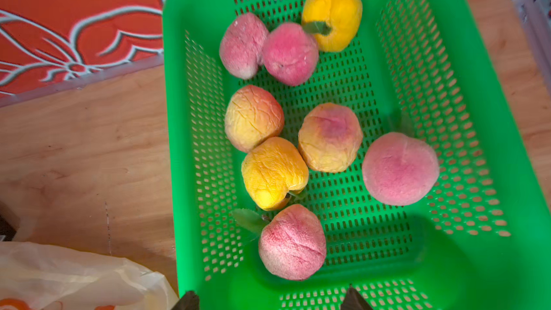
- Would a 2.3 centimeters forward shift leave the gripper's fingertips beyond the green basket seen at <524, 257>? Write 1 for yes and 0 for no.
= 0
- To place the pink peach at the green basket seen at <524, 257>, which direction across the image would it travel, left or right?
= right
